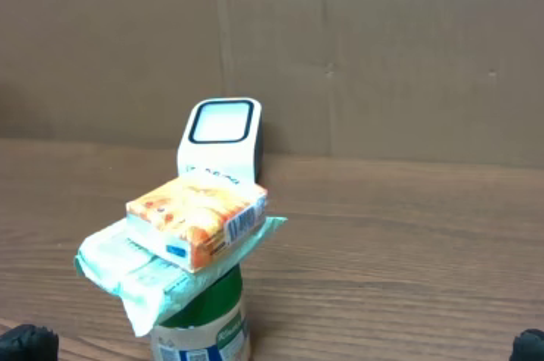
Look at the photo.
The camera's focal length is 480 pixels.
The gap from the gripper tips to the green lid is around 20.2 cm.
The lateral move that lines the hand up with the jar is 5.1 cm left.
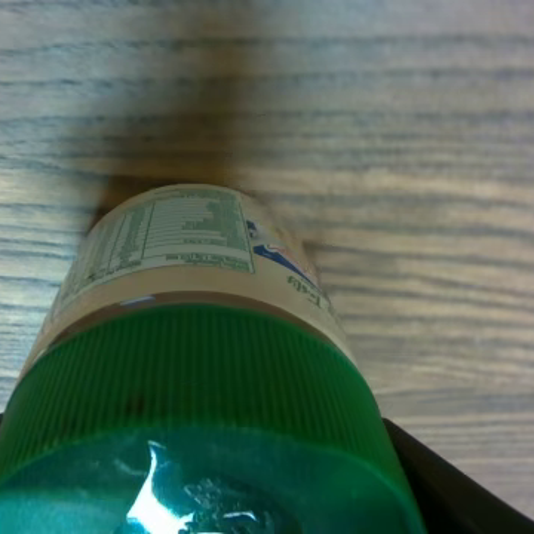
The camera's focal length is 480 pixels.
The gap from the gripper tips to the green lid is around 3.5 cm.
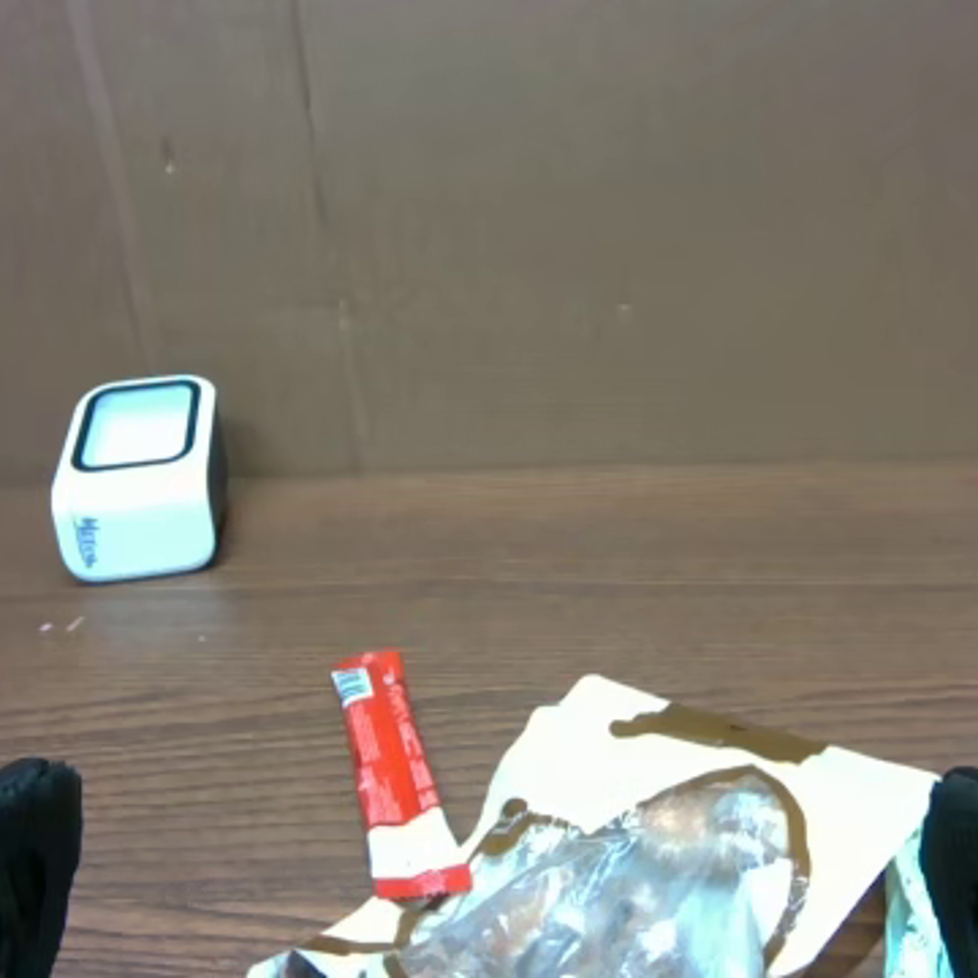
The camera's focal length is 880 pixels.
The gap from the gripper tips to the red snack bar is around 23.1 cm.
